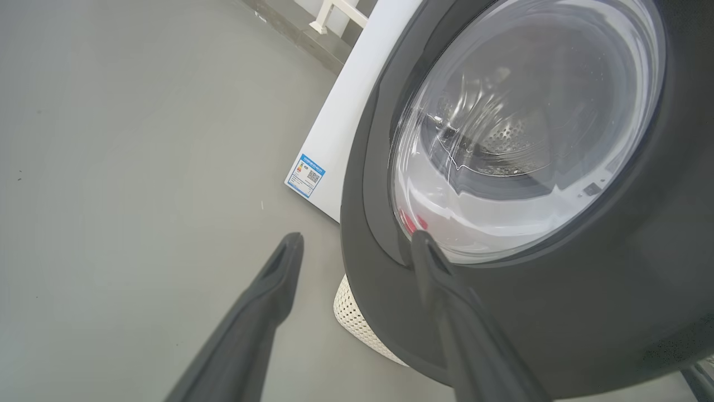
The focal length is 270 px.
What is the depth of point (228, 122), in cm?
81.2
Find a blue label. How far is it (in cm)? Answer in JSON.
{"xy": [306, 176], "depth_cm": 70.4}
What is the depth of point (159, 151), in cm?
64.8
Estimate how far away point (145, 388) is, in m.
0.403
